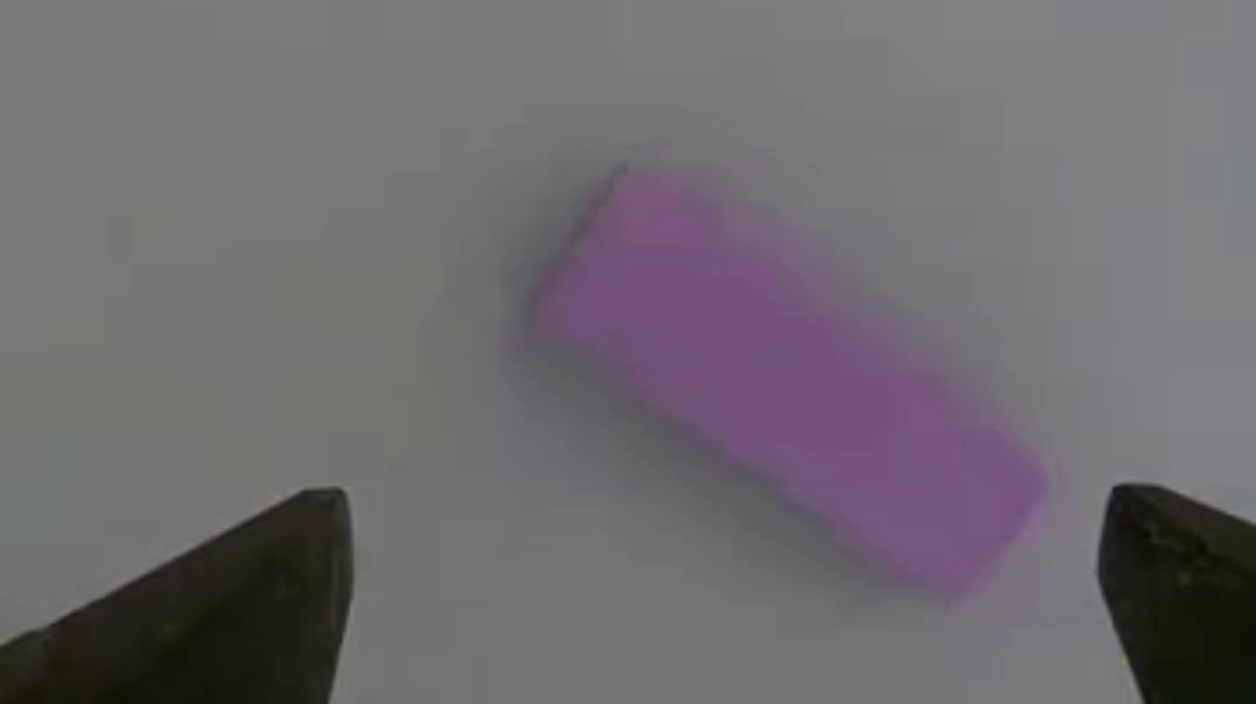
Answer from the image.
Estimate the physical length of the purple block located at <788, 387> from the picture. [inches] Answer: roughly 2.9 in
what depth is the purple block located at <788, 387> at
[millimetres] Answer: roughly 154 mm
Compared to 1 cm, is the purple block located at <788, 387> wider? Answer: yes
